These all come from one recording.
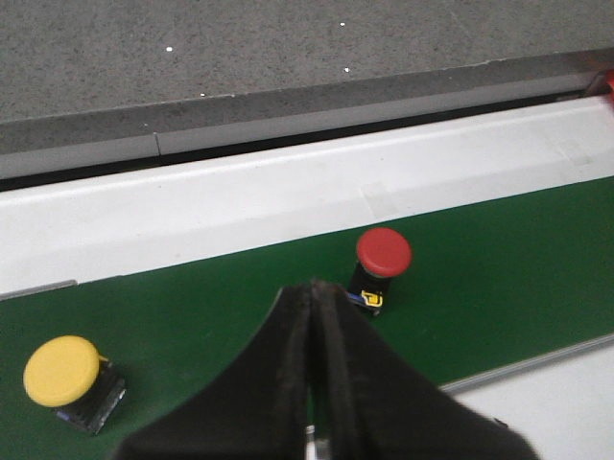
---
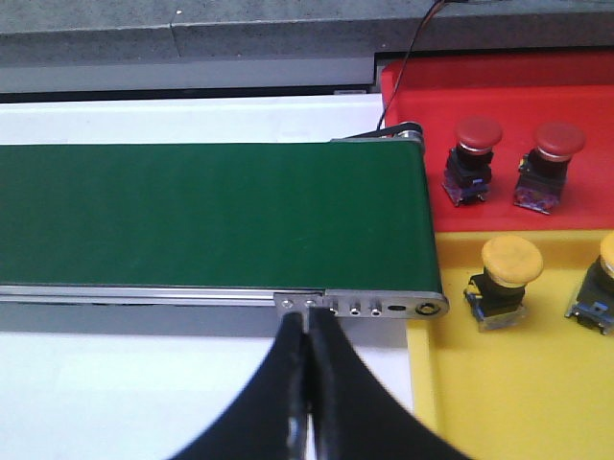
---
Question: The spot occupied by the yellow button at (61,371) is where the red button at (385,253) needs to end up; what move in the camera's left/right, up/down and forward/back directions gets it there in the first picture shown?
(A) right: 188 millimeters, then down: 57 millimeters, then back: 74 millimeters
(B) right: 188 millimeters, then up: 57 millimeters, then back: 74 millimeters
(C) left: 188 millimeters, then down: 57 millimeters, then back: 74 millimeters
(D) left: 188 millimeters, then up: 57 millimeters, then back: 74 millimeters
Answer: C

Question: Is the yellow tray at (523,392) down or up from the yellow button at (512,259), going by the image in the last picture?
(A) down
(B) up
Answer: A

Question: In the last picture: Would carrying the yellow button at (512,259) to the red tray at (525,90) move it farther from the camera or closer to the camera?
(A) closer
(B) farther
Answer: B

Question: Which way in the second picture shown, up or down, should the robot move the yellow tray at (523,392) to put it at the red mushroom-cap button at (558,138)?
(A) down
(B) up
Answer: B

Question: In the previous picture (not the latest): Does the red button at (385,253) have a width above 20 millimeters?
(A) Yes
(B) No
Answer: A

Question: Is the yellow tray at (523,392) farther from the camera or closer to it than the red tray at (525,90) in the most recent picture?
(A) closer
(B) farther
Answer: A

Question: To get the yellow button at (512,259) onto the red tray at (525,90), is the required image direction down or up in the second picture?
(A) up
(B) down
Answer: A

